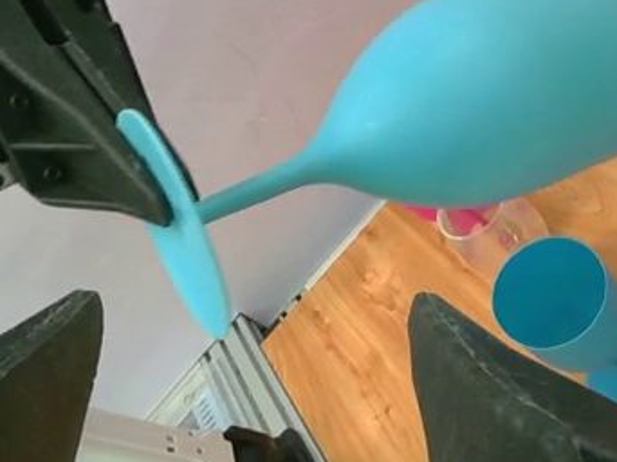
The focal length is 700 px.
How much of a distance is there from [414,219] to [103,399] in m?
0.48

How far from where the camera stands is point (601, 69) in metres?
0.22

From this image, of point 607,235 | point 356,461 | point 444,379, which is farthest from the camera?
point 356,461

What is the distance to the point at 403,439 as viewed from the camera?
70.5cm

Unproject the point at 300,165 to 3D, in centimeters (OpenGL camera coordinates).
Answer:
(-0.3, 2.1, -22.7)

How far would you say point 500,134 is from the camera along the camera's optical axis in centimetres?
21.7

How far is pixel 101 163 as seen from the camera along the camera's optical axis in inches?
9.20

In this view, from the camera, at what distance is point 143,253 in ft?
2.81

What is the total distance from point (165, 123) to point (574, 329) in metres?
0.48

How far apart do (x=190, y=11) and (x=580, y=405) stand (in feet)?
2.35

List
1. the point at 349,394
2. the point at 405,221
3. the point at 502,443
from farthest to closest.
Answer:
the point at 405,221
the point at 349,394
the point at 502,443

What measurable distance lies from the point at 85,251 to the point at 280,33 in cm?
34.1

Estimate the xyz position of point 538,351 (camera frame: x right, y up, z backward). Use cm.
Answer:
(15.2, -8.0, -47.2)

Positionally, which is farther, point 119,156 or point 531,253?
point 531,253

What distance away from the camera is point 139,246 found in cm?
85.0

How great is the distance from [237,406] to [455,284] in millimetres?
321

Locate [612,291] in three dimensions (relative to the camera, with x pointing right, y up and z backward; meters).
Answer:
(0.197, -0.039, -0.462)

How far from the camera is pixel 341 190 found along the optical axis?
0.93m

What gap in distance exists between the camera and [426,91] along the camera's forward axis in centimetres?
21.4

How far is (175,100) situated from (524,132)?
611 millimetres

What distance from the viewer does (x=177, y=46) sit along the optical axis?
0.75 meters

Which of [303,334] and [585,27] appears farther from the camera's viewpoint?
[303,334]
